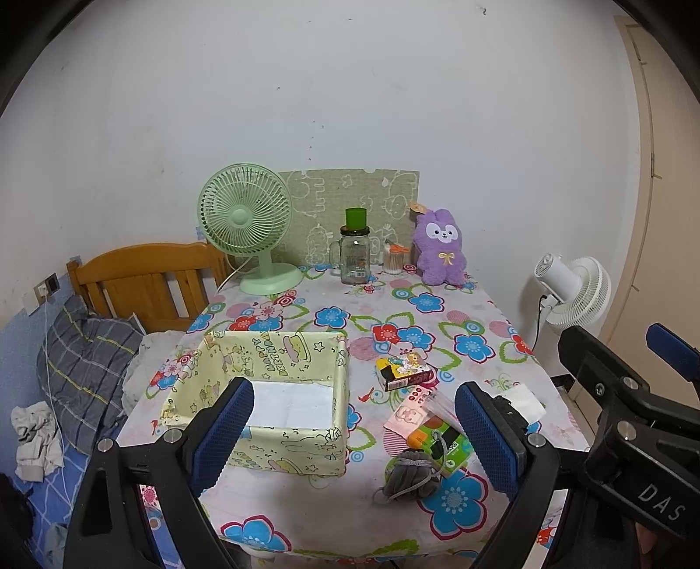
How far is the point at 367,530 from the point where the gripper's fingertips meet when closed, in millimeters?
211

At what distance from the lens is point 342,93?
55.8 centimetres

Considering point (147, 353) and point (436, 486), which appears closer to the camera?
point (436, 486)

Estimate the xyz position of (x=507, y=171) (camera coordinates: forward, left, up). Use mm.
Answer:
(656, -479, 414)

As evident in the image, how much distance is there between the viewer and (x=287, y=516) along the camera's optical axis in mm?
217

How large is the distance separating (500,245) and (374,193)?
0.447 metres

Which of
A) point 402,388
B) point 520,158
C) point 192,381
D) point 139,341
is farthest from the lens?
point 139,341

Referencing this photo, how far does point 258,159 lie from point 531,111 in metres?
0.862

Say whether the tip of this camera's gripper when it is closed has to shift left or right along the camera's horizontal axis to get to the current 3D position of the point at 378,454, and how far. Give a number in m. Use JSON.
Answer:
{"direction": "right", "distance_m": 0.031}

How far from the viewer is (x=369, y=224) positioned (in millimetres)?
755

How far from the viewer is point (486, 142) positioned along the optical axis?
2.021 ft

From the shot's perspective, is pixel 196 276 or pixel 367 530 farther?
pixel 196 276

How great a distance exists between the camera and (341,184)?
0.695 m

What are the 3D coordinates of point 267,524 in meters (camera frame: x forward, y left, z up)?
(0.206, 0.091, -0.233)

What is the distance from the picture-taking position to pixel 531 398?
31.4 cm

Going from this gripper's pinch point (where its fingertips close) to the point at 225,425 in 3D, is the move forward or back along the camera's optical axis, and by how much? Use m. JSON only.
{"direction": "back", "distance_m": 0.049}

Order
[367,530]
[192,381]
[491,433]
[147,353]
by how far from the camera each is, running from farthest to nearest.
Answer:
[147,353]
[192,381]
[367,530]
[491,433]

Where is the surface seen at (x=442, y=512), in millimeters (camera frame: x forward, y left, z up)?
(216, -97, -225)

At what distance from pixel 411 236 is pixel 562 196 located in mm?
600

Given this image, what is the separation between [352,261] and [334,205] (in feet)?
0.652

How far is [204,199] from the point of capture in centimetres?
48.8

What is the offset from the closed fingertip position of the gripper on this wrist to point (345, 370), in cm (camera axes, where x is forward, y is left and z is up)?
(16.6, 0.8, -3.7)

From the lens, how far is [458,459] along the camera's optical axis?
9.93 inches

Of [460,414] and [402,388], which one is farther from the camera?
[402,388]

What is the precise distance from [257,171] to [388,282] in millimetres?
417

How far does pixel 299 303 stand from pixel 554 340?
116.1 cm

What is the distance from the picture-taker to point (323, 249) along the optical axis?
2.590 ft
